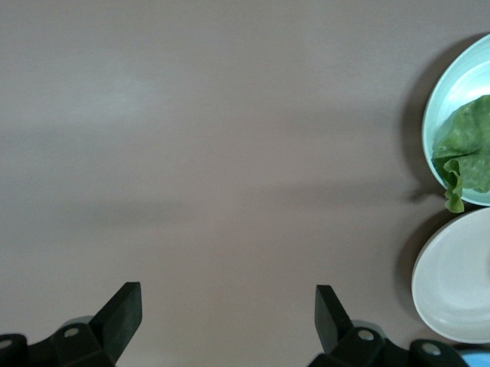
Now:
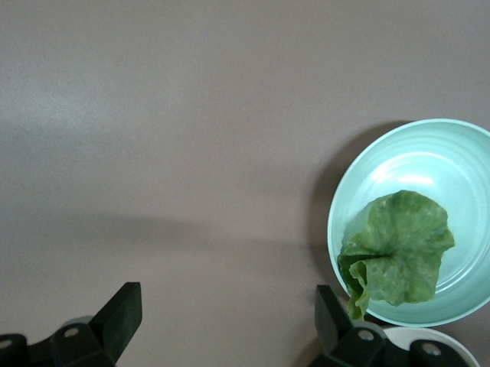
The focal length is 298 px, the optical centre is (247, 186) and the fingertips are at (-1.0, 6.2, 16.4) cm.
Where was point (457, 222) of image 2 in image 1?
out of view
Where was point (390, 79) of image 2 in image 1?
out of view
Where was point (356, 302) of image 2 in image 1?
[453, 190]
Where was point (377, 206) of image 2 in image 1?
[461, 113]
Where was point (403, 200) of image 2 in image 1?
[485, 104]
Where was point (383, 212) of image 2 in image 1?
[467, 117]
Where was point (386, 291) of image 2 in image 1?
[476, 180]
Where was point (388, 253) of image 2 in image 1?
[474, 151]
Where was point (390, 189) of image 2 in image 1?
[472, 97]
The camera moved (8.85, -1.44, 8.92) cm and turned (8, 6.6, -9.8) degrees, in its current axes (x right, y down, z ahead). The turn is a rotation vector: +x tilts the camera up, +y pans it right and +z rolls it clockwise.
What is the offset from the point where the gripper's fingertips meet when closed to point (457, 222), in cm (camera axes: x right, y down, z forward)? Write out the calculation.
Match in image 1: out of view, so can't triangulate
Depth ≈ 29.5 cm
Right of the camera ≈ 21.1 cm
Down from the camera ≈ 3.6 cm
From the fingertips = (right, down, depth) - fingertips = (21.1, 3.6, 29.5) - (-1.0, 6.2, 16.4) = (22.1, -2.6, 13.1) cm
Between the fingers? no
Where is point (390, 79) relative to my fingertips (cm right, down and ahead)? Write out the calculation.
Match in image 1: out of view, so can't triangulate
Depth ≈ 27.9 cm
Right of the camera = (x - centre x) × depth / focal length = (390 - 247) × 27.9 / 298 = 13.4 cm
Down from the camera = (y - centre y) × depth / focal length = (79 - 186) × 27.9 / 298 = -10.0 cm
From the fingertips = (right, down, depth) - fingertips = (13.4, -10.0, 27.9) - (-1.0, 6.2, 16.4) = (14.4, -16.2, 11.5) cm
Between the fingers? no
